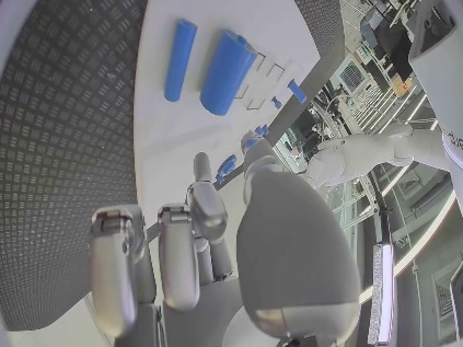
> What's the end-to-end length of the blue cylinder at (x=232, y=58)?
about 63 mm
